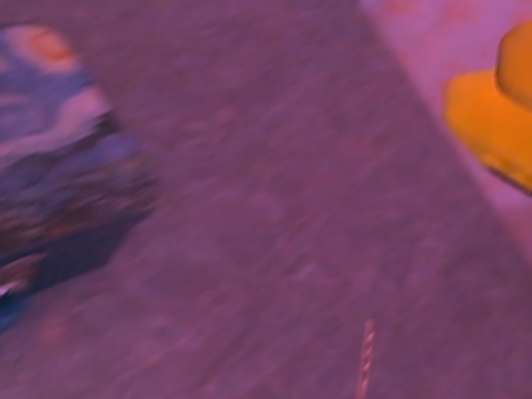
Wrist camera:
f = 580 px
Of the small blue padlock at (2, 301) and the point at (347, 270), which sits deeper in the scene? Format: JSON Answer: {"result": "point at (347, 270)"}
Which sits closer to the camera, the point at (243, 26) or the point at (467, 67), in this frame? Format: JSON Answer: {"result": "point at (243, 26)"}
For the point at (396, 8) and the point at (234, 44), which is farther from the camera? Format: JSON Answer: {"result": "point at (396, 8)"}
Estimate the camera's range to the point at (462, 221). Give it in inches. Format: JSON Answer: {"result_in": 25.9}
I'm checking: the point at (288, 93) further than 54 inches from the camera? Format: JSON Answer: {"result": false}
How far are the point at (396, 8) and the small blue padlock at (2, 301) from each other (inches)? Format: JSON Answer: {"result_in": 27.0}
